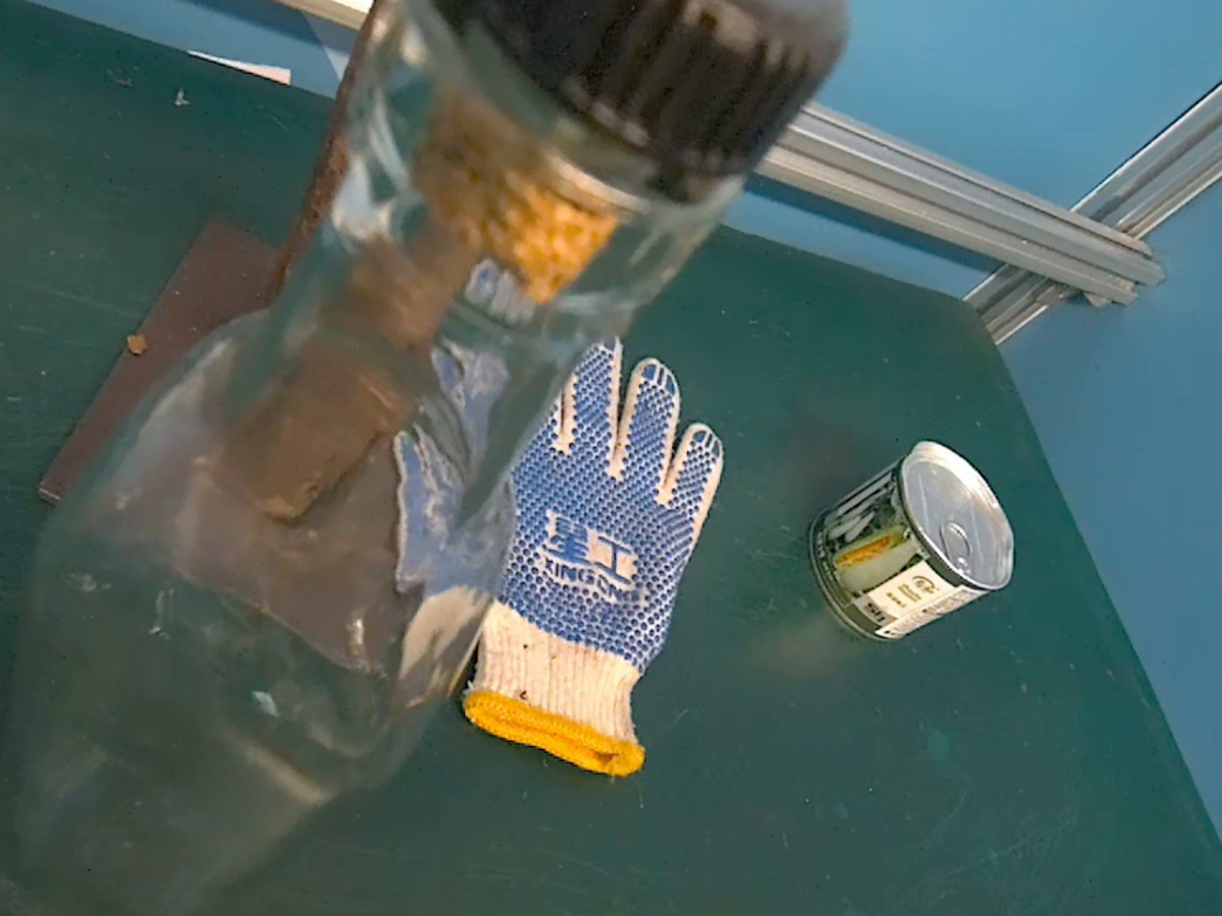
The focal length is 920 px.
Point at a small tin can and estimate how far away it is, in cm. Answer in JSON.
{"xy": [911, 543], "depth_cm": 41.7}
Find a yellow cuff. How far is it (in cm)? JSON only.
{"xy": [499, 715], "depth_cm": 32.8}
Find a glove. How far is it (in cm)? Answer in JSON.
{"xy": [619, 480], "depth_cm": 40.3}
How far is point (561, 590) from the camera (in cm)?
36.1
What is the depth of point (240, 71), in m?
0.407
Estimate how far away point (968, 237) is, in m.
0.564
